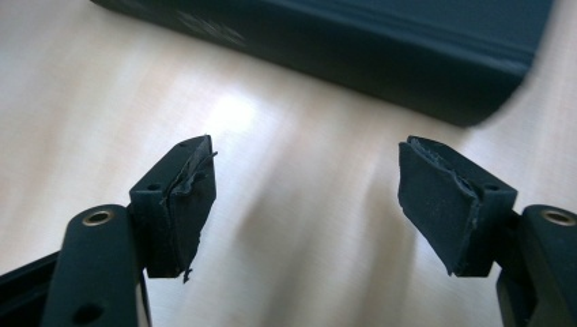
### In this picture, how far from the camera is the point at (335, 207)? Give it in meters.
0.114 m

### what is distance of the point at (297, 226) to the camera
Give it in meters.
0.113 m

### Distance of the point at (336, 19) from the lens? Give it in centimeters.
10.2 cm

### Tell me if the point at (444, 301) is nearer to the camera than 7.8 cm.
Nope

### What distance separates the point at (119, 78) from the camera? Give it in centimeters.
15.1 cm

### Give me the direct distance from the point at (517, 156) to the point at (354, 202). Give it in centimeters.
6.6 cm

